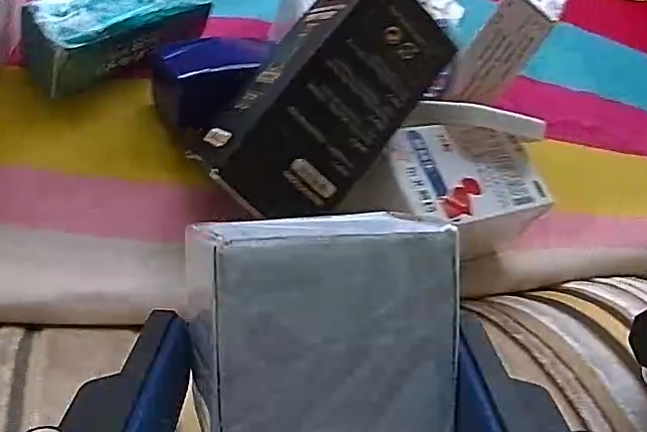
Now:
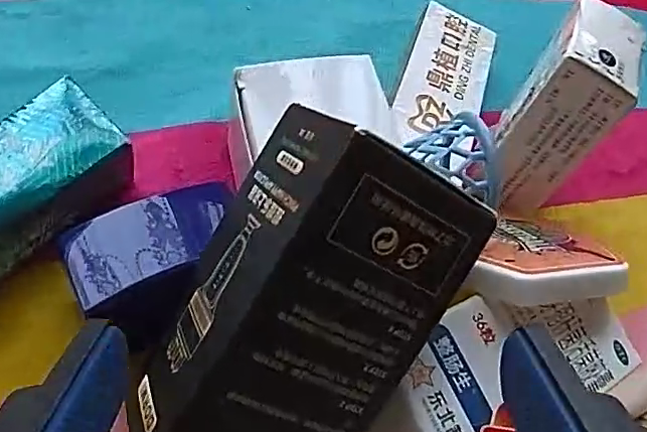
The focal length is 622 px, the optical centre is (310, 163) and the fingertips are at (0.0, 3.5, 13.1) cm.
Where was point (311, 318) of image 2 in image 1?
[345, 69]
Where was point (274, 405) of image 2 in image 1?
[313, 124]
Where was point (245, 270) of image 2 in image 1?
[302, 48]
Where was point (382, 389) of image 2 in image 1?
[379, 139]
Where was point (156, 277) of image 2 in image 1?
[227, 71]
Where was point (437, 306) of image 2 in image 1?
[418, 91]
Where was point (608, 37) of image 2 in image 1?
out of view
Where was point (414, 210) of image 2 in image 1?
[411, 24]
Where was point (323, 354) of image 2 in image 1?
[348, 98]
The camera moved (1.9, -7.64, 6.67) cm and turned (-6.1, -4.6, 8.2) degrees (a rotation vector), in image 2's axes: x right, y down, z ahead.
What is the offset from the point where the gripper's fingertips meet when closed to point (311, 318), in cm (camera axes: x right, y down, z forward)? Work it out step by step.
Match in image 1: (345, 69)
Lens distortion: small
Without the rotation = (345, 69) rotated by (6.1, 4.6, -8.2) degrees = (378, -9)
Parallax in y = -9 - 318 = -327 px
Pixels from centre = -9 - 163 = -172 px
Depth = (focal length × move down - pixels from centre × move ahead) / parallax = (622 × (-7.64) - (-172) × 6.67) / (-327) = (-4752.08 - (-1147.24)) / (-327) = -3604.84 / (-327) = 11.0 cm
Right of the camera = (x - centre x) × depth / focal length = (311 - 310) × 11.0 / 622 = 0.0 cm
Down from the camera = (y - centre y) × depth / focal length = (318 - 163) × 11.0 / 622 = 2.7 cm
From the fingertips = (right, down, depth) - fingertips = (0.0, 2.7, 11.0) - (0.0, 3.5, 13.1) = (0.0, -0.8, -2.1) cm
If I closed now, would that point be between the fingertips? maybe
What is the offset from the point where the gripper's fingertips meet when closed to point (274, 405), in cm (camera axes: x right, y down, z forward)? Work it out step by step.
Match in image 1: (313, 124)
Lens distortion: large, but it mostly cancels out here
Without the rotation = (313, 124) rotated by (6.1, 4.6, -8.2) degrees = (353, 53)
Parallax in y = 53 - 405 = -352 px
Pixels from centre = 53 - 163 = -110 px
Depth = (focal length × move down - pixels from centre × move ahead) / parallax = (622 × (-7.64) - (-110) × 6.67) / (-352) = (-4752.08 - (-733.7)) / (-352) = -4018.38 / (-352) = 11.4 cm
Right of the camera ≈ -0.7 cm
Down from the camera ≈ 4.7 cm
From the fingertips = (right, down, depth) - fingertips = (-0.7, 4.7, 11.4) - (0.0, 3.5, 13.1) = (-0.7, 1.2, -1.7) cm
If I closed now, would that point be between the fingertips? yes
